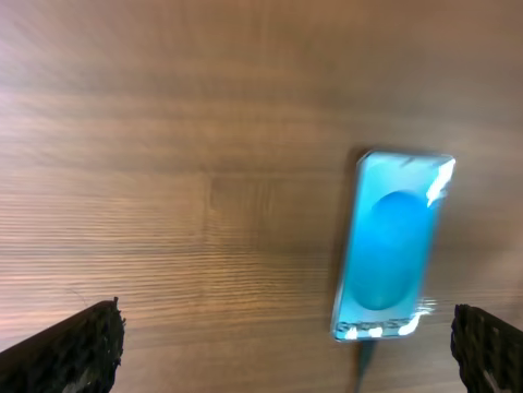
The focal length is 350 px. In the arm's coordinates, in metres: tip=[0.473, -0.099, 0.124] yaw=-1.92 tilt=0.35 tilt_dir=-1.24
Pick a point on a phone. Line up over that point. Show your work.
Phone: pixel (403, 179)
Going straight down, the gripper lands at: (231, 199)
Offset right in the picture: about 0.120 m
Offset up in the picture: about 0.010 m
Picture right, in the arm's axes = (cos(yaw), sin(yaw)) = (cos(-1.92), sin(-1.92)) = (-0.342, -0.940)
Picture up, in the arm's axes = (-sin(yaw), cos(yaw)) = (0.940, -0.342)
Move = offset right * picture right + offset up * picture up = 0.120 * (-0.342, -0.940) + 0.010 * (0.940, -0.342) = (-0.032, -0.116) m
Goal = tip + move = (0.473, -0.099) + (-0.032, -0.116) = (0.441, -0.215) m
Distance to move = sqrt((-0.032)^2 + (-0.116)^2) = 0.120 m
Lined up before moving (within 0.02 m)? 0.120 >= 0.02, so no
